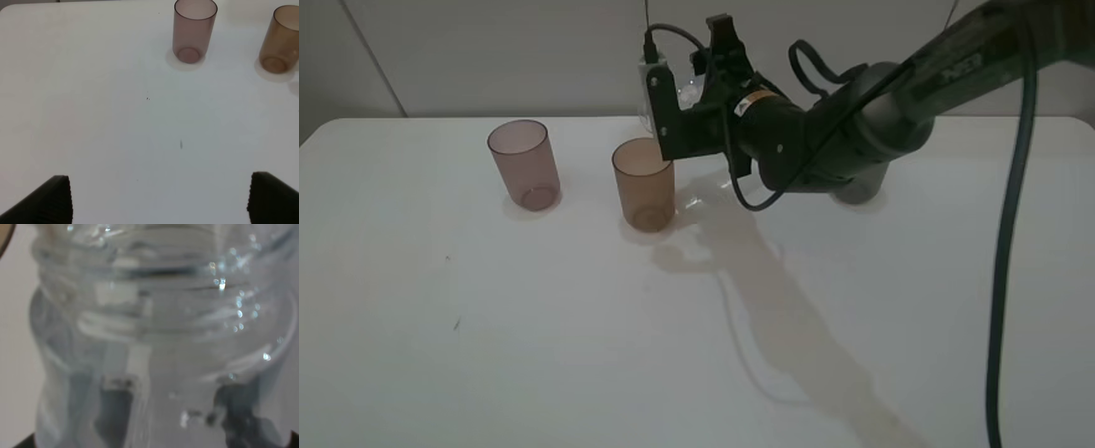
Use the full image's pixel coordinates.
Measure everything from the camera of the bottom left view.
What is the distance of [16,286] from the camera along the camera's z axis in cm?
33.7

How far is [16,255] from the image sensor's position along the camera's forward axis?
1.118 ft

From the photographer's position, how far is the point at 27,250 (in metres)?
0.347

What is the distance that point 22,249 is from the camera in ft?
1.130

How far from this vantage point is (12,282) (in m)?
0.336

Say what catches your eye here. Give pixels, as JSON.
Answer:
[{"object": "bottle", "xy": [158, 340]}]

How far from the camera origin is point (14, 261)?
0.339 metres

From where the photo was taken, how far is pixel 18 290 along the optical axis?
337mm

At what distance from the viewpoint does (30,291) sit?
34.1 centimetres

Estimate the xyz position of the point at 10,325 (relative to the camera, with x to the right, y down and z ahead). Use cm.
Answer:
(-16.1, -1.3, 32.9)
